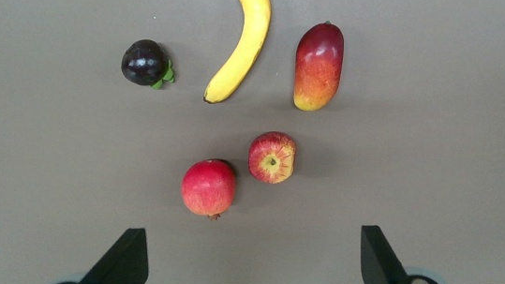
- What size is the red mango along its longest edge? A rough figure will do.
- ~11 centimetres
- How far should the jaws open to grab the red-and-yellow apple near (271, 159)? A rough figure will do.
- ~6 centimetres
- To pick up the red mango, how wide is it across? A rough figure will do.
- ~6 centimetres
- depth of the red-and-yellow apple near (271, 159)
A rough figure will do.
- ~50 centimetres
